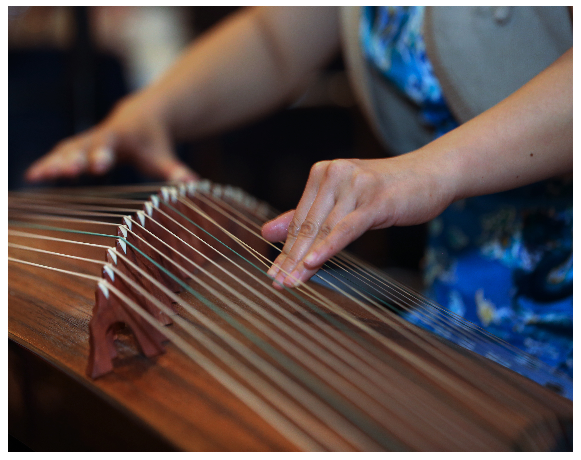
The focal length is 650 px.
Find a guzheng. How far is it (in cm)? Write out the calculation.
Pixel: (260, 335)
Edges: (8, 253), (569, 432)
Size in the image = sqrt((569 - 8)^2 + (432 - 253)^2) = 589 px
Actual size: about 42.1 cm
Depth = focal length * actual size / size in the image = 650 * 42.1 / 589 = 46.5 cm
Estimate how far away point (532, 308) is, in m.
0.694
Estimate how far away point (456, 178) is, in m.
0.504
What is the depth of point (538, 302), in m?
0.690
